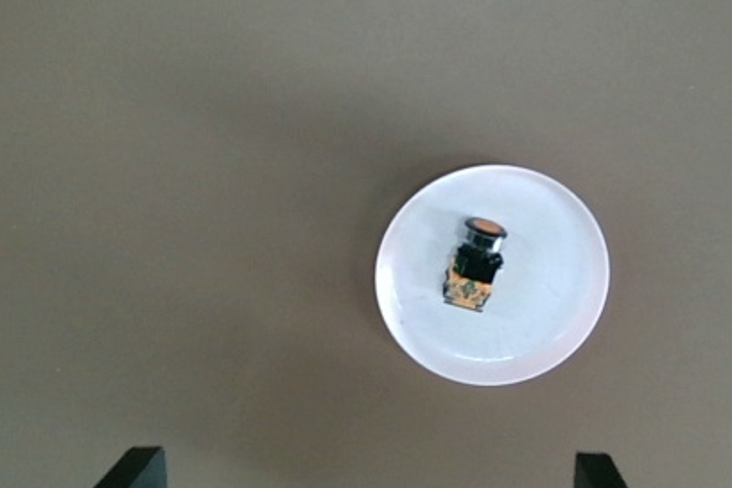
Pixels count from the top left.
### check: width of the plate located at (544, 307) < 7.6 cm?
nope

